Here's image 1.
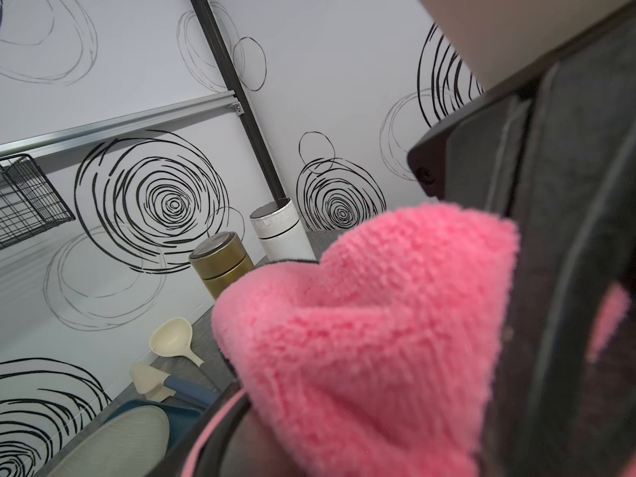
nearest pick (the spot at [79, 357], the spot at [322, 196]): the spot at [79, 357]
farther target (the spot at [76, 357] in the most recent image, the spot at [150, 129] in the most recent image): the spot at [150, 129] in the most recent image
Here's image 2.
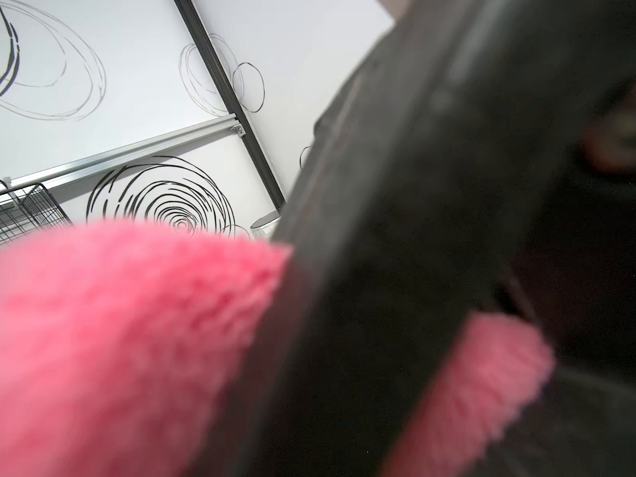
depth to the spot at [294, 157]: 81.9 centimeters
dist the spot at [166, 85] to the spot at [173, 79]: 2.9 centimeters
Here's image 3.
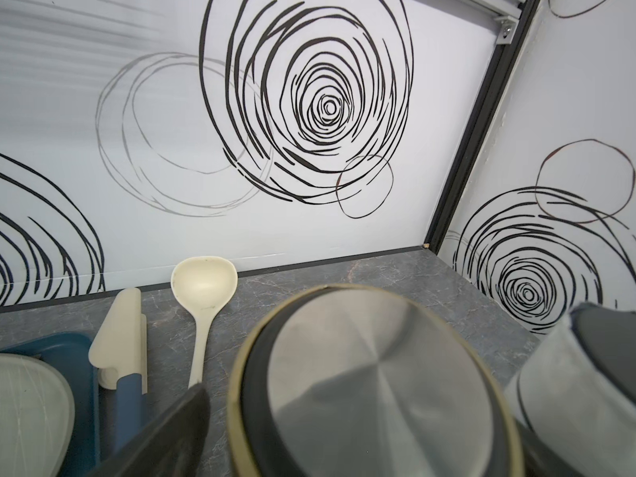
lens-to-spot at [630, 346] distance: 7.0 centimeters
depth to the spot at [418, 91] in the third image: 43.4 centimeters
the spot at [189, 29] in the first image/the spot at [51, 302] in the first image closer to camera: the spot at [51, 302] in the first image
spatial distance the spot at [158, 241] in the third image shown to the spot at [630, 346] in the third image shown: 45.4 centimeters
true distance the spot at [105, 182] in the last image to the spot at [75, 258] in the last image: 10.7 centimeters
